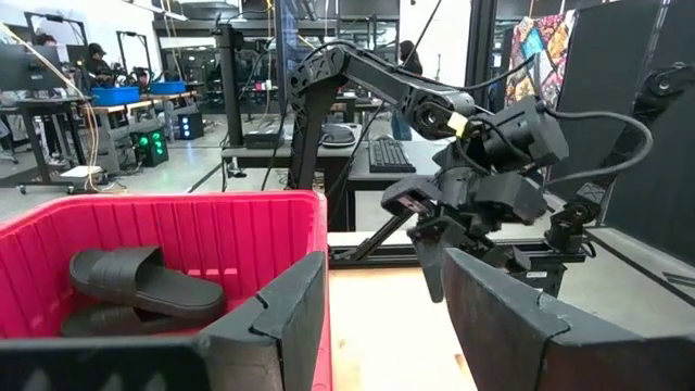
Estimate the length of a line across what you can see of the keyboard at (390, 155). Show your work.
Real size ≈ 13.3 cm
Opposite edges: (369, 155), (406, 155)
Size in the image = 406 − 369 = 37 px
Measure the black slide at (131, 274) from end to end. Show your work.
Real size ≈ 22.9 cm
Opposite edges: (71, 261), (223, 295)
Size in the image = √((223 − 71)² + (295 − 261)²) = 156 px
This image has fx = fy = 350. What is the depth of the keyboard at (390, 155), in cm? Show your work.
Distance = focal length × real size / size in the image = 350 × 13.3 / 37 = 125.8 cm
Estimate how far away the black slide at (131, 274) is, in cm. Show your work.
Distance = focal length × real size / size in the image = 350 × 22.9 / 156 = 51.4 cm
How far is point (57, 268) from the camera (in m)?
0.530
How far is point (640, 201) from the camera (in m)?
2.508
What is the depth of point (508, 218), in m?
0.356
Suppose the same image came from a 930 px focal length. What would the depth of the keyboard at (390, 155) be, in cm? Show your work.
Distance = focal length × real size / size in the image = 930 × 13.3 / 37 = 334.3 cm
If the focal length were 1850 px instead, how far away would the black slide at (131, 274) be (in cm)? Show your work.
Distance = focal length × real size / size in the image = 1850 × 22.9 / 156 = 271.6 cm
